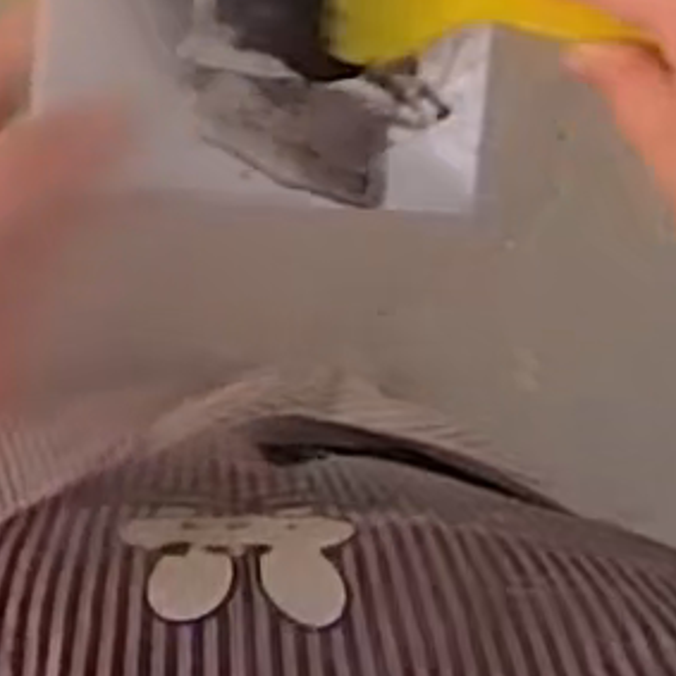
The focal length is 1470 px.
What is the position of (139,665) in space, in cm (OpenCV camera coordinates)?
(-4.5, 7.4, 33.6)

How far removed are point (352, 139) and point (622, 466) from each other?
3.352 ft

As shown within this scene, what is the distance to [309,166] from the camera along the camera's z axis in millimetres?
448

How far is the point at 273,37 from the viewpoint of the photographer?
42.8cm

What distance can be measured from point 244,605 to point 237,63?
0.157m

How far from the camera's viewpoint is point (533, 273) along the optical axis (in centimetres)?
139.3

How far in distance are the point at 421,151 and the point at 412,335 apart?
0.181m

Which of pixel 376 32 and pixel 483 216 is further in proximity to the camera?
pixel 483 216

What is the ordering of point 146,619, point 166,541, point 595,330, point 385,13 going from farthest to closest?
point 595,330 > point 385,13 > point 166,541 > point 146,619

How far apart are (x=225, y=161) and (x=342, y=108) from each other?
0.148ft

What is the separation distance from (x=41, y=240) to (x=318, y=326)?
1.050 m

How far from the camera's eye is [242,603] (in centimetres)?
35.8

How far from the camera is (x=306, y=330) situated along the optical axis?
4.785 ft

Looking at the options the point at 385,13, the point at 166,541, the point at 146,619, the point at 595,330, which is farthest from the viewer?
the point at 595,330

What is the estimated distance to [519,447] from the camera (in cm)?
144.9

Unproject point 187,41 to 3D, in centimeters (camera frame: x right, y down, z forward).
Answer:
(-4.3, -8.4, 41.1)

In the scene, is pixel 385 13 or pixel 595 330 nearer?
pixel 385 13

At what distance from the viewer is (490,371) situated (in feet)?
4.727

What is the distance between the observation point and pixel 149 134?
412 millimetres

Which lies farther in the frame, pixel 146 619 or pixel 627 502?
pixel 627 502

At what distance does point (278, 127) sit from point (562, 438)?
1.034 m

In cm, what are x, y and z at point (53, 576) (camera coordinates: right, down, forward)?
(-7.1, 6.0, 36.9)

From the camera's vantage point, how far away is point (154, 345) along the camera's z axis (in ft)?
4.703
